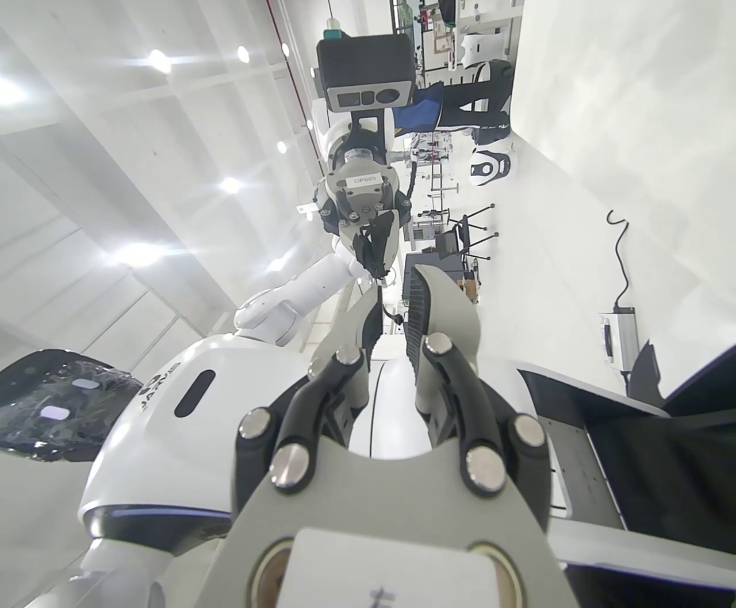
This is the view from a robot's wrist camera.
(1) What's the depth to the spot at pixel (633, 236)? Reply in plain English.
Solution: 108.5 cm from the camera.
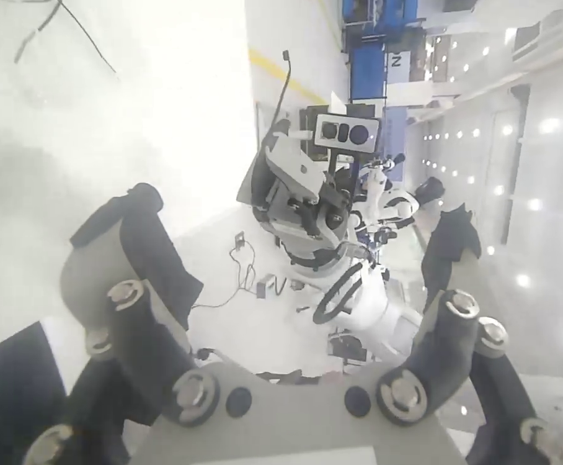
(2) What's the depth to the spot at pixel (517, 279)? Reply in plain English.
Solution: 450.7 cm from the camera.
